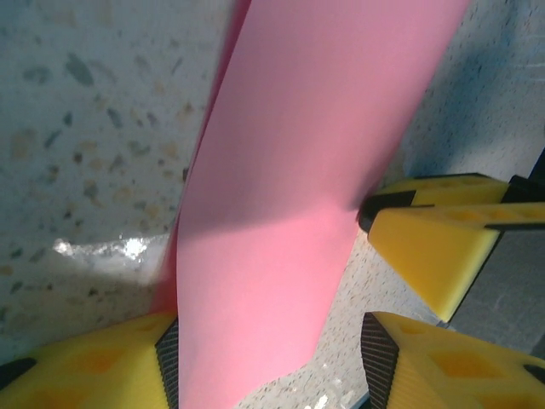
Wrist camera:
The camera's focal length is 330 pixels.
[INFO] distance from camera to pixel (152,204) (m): 0.07
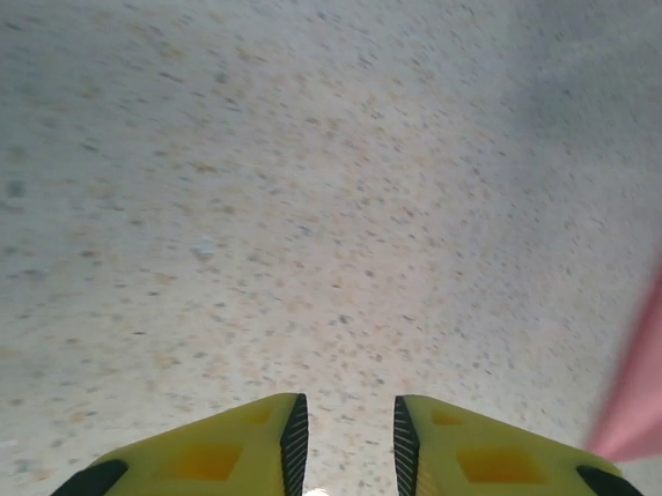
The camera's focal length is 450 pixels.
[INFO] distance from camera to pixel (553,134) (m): 0.31
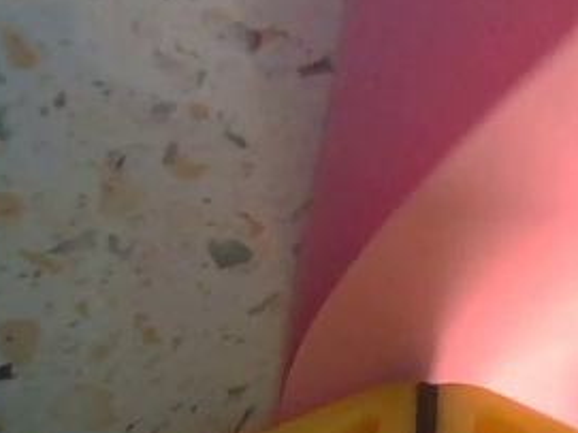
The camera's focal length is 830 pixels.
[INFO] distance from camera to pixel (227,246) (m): 0.07
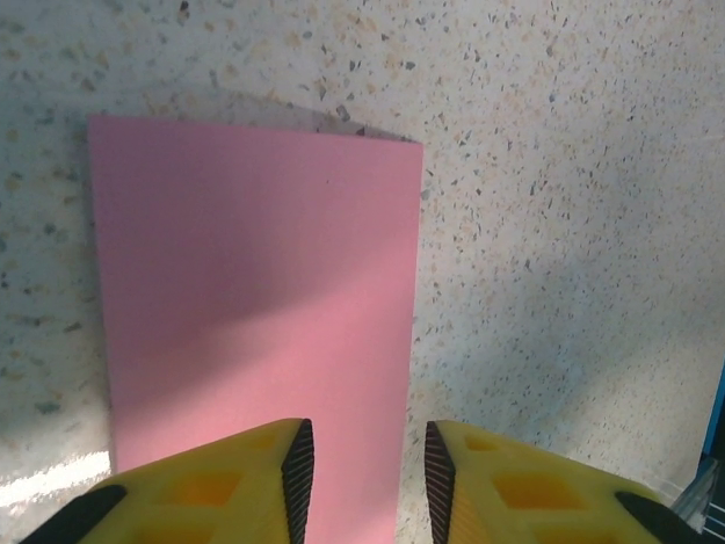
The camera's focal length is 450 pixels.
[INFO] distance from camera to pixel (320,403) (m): 0.14
